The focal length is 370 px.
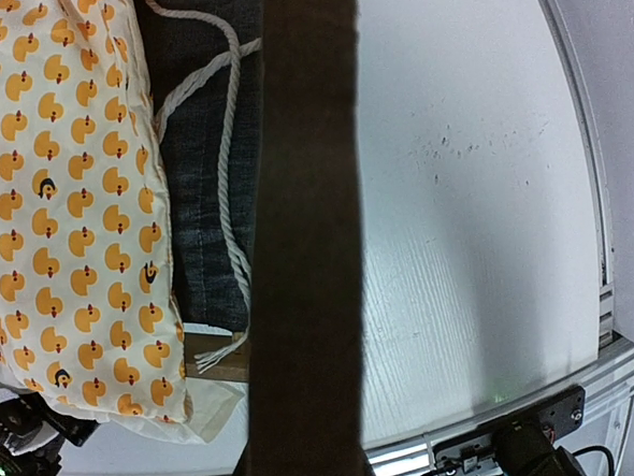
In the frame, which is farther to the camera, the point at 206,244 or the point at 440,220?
the point at 440,220

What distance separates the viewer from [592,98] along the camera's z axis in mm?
300

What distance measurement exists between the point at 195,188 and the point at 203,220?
2.0cm

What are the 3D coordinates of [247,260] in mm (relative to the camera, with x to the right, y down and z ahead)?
(-40, 13, 209)

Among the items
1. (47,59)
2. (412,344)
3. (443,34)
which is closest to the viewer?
(47,59)

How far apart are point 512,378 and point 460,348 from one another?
86 mm

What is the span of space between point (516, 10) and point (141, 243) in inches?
14.93

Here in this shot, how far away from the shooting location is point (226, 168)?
8.09 inches

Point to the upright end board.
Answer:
(307,193)

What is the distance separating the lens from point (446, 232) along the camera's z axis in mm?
321

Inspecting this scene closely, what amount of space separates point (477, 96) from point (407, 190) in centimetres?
11.1

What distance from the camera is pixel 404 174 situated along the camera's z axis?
31.2 cm

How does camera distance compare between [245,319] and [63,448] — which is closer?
[245,319]

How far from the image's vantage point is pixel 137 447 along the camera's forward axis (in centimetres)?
7.4

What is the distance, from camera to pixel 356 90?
0.978ft

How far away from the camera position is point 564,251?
325mm

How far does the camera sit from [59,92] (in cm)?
15.3

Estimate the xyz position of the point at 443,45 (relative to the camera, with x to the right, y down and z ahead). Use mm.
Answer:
(115, -172, 289)
